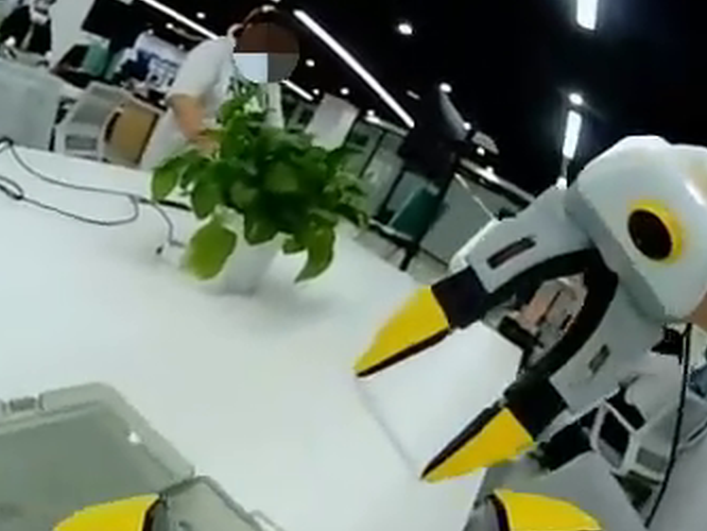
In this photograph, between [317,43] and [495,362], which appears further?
[317,43]

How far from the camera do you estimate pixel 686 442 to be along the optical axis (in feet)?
5.895

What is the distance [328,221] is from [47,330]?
42.4 centimetres

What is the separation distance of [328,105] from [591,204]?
580.4 centimetres

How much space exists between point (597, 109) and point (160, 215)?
4491 millimetres

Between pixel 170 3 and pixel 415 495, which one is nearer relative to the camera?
pixel 415 495

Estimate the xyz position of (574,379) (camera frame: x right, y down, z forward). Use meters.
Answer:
(0.097, 0.047, 0.174)

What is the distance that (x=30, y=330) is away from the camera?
1.133 feet

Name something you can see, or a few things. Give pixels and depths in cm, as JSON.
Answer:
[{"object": "box", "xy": [69, 457], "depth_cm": 22.7}]

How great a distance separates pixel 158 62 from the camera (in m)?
4.730

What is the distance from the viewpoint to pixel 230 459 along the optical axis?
350 mm

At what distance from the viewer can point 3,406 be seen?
21.9 centimetres

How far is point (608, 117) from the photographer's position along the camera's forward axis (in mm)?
3934

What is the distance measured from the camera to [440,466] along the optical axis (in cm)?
16.9

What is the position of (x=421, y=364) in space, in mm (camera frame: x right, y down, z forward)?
(139, 197, 880)

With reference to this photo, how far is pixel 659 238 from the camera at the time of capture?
0.141 meters

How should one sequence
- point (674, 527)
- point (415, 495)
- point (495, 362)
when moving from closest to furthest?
1. point (415, 495)
2. point (495, 362)
3. point (674, 527)

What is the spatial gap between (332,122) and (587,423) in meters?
4.689
